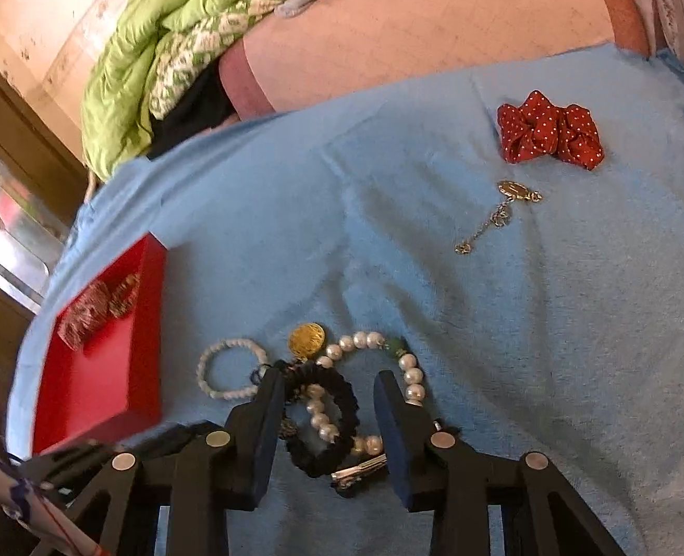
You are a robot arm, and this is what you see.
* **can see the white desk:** No
* **lens-to-green quilt distance:** 509mm
* **red dotted scrunchie (x, y):** [549, 134]
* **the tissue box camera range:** No tissue box in view
